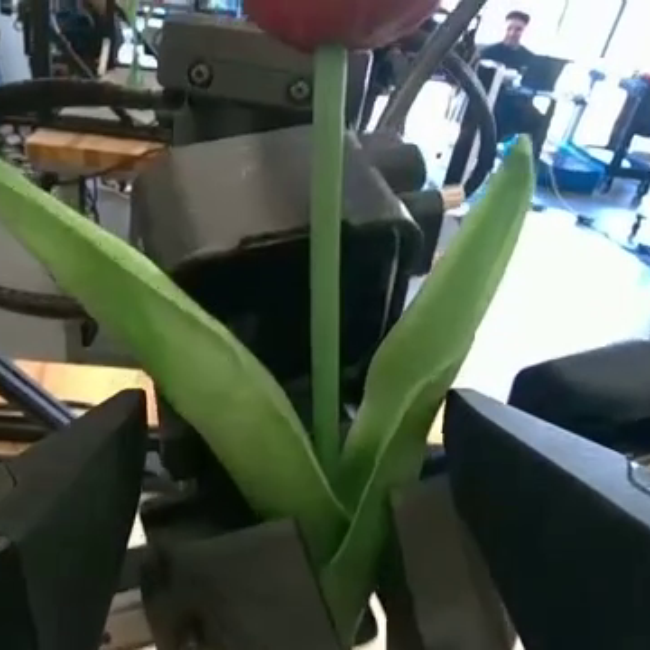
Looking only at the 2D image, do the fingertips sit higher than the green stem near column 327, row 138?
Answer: No.
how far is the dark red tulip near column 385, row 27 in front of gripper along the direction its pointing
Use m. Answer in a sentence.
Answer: The remaining forward travel before the fingers are even with the dark red tulip near column 385, row 27 is 0.006 metres.
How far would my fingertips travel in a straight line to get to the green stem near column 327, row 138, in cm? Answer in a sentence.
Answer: The gap between the jaw tips and the green stem near column 327, row 138 is about 5.0 centimetres.
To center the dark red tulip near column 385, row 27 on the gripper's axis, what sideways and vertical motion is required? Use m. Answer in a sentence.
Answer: The in-plane displacement from the gripper axis to the dark red tulip near column 385, row 27 amounts to 0.010 metres right and 0.066 metres up.
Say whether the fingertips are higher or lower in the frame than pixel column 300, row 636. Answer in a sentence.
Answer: In the frame, the fingertips appear higher than pixel column 300, row 636.
